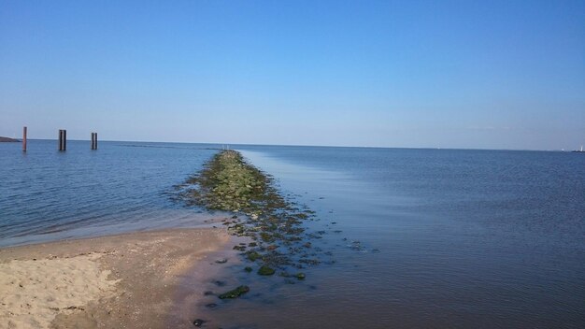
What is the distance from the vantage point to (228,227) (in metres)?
15.7

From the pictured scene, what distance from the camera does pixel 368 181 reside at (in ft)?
124

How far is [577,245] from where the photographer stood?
46.2 ft

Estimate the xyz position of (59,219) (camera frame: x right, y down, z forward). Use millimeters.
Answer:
(-9771, 2291, 16203)

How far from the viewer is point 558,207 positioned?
76.2 ft

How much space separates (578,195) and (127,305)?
108ft

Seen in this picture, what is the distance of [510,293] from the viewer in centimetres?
924

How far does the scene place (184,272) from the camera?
33.0ft

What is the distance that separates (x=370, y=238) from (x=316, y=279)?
5.00 meters

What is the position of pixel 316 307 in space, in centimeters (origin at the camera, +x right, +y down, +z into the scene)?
(50, 302, 818)

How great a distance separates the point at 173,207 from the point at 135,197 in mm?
4174

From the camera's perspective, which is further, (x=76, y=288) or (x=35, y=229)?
(x=35, y=229)

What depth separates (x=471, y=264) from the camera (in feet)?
37.8

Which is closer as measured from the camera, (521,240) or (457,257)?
(457,257)

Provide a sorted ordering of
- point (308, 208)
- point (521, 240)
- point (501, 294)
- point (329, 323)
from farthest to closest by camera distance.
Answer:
point (308, 208) → point (521, 240) → point (501, 294) → point (329, 323)

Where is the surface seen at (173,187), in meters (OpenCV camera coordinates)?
(-9.05, 1.74, 29.38)

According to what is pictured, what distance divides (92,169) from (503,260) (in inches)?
1652

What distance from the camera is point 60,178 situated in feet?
106

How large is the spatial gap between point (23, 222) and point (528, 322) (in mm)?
17027

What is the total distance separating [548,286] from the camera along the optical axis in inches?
386

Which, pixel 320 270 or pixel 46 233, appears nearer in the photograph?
pixel 320 270

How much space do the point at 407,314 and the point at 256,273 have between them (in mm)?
3988

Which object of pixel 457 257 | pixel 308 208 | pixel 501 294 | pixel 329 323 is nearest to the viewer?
pixel 329 323
